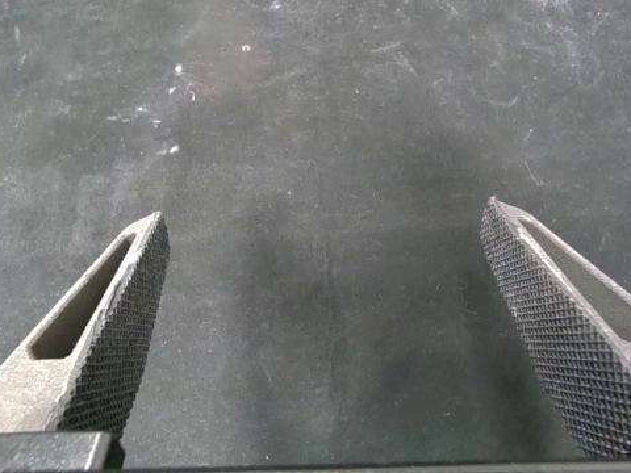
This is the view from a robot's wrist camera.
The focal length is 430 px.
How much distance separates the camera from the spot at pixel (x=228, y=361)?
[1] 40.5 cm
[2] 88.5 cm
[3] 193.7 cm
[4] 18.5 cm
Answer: [4] 18.5 cm
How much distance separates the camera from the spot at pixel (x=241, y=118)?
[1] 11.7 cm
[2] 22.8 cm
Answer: [2] 22.8 cm
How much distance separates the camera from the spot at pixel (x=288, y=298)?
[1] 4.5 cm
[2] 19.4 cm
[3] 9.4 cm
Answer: [2] 19.4 cm
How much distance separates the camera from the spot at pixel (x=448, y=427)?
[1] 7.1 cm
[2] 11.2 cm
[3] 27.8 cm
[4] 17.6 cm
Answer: [4] 17.6 cm
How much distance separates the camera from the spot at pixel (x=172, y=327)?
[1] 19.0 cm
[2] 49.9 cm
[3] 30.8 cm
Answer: [1] 19.0 cm
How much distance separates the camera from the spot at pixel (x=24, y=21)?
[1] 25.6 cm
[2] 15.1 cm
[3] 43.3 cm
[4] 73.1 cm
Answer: [1] 25.6 cm
